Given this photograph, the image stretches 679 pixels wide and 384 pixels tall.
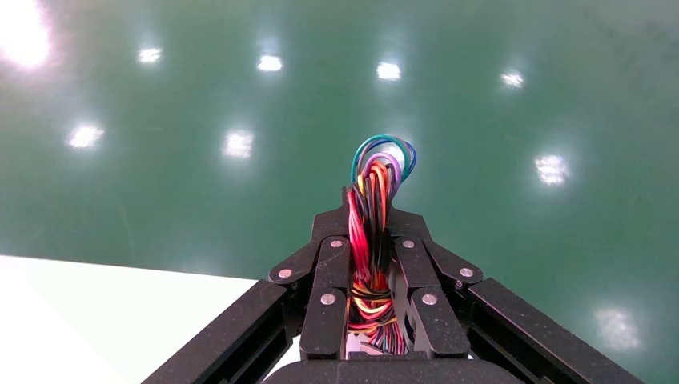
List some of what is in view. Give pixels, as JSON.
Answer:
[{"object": "wires", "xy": [371, 217]}]

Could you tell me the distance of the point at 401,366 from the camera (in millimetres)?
67
